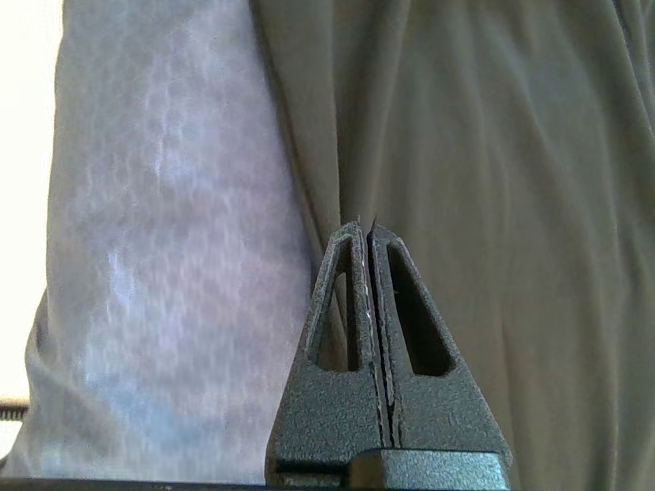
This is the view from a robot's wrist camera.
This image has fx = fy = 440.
Distance of the sheet near (162,204) from the lens (metres)? Format: JSON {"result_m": 0.150}
Depth reading at the garment near (537,204) (metres)? Format: JSON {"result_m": 0.209}
Who's closer to the camera, the point at (310,73) or the point at (620,159)? Format: JSON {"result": "point at (310,73)"}
What's the distance from my viewpoint to the point at (319,24) (metres)? Format: JSON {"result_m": 0.164}
The point at (172,156) is how far from the camera (metres)? Format: JSON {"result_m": 0.150}
Who is nearer to the camera, the point at (619,455) or the point at (171,346)? Format: JSON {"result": "point at (171,346)"}
The point at (247,64) — depth (metres)? Format: JSON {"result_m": 0.159}
